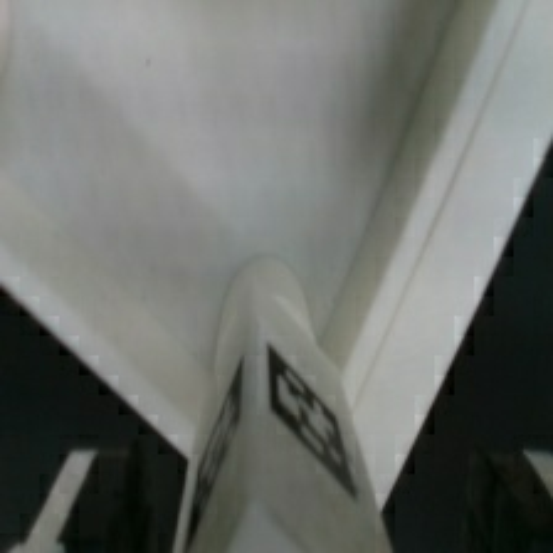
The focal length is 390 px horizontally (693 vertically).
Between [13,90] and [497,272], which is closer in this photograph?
[13,90]

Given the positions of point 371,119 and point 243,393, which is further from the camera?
point 371,119

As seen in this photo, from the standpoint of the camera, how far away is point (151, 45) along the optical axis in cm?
12.7

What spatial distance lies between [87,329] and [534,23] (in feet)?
0.455

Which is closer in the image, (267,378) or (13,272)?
(267,378)

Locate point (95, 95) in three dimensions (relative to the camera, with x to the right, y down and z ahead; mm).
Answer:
(-61, -33, 128)

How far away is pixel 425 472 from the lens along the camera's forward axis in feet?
0.528

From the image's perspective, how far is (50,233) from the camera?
129mm

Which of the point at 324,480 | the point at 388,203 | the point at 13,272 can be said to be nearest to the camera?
the point at 324,480

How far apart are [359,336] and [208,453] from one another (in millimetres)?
54

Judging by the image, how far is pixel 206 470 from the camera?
3.29 inches

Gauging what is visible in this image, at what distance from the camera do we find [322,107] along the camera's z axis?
134 mm

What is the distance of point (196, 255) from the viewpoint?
13.9cm

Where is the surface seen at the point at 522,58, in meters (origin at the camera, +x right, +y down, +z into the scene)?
(0.069, -0.035, 0.112)

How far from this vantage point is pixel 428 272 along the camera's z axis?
0.120 metres

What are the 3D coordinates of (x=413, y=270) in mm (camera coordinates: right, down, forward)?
(41, 0, 119)

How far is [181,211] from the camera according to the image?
5.37 inches

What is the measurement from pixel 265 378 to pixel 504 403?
12.5 cm

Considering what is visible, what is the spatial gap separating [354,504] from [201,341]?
84 millimetres

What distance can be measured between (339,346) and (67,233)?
9.5cm

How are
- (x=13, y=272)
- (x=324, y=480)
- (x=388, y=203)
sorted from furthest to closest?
1. (x=388, y=203)
2. (x=13, y=272)
3. (x=324, y=480)

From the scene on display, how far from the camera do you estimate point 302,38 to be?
13.0 centimetres

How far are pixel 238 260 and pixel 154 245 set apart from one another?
0.030m
